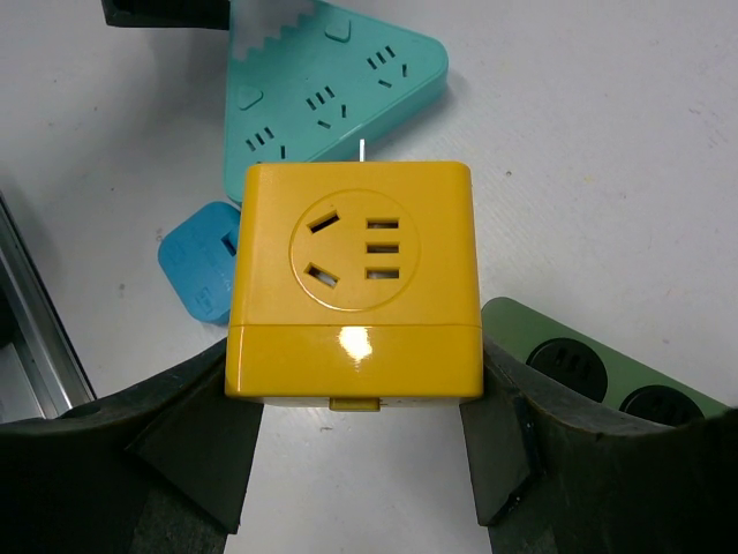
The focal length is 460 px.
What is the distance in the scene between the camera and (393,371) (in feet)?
0.323

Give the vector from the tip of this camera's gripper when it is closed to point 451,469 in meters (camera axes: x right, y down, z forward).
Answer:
(0.043, 0.082, 0.085)

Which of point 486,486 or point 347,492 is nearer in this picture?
point 486,486

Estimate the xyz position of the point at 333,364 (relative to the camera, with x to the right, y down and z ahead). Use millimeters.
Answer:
(-10, 19, 99)

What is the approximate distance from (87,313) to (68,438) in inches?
11.03

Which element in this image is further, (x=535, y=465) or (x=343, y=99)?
(x=343, y=99)

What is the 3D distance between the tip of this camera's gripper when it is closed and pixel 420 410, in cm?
11.2

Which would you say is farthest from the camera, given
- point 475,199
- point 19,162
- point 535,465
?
point 19,162

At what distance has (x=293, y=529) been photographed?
0.240 meters

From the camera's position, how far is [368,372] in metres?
0.098

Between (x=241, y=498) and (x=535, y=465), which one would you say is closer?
(x=535, y=465)

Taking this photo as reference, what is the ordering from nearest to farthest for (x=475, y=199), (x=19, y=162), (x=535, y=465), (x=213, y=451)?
(x=535, y=465)
(x=213, y=451)
(x=475, y=199)
(x=19, y=162)

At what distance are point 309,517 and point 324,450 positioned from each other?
0.035m

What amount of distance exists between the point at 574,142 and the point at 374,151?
4.70 inches

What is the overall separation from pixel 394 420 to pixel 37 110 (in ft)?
1.129

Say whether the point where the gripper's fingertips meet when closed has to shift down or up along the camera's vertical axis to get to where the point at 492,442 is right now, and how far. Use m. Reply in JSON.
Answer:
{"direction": "down", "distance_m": 0.018}

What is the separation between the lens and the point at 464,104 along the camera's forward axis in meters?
0.281

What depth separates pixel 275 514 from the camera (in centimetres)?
24.3

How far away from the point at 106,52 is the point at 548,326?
36.4cm

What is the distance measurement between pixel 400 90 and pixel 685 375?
0.213m

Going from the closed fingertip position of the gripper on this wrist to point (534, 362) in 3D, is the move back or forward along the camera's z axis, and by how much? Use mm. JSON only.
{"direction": "forward", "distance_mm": 62}

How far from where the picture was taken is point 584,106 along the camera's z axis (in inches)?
10.56

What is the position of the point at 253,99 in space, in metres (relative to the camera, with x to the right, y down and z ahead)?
(-0.072, -0.100, 0.259)

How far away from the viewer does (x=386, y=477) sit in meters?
0.239

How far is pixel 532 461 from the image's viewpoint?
74mm

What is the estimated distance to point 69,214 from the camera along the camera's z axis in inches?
12.17

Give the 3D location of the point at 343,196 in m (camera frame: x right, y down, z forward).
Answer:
(-0.009, -0.019, 0.110)
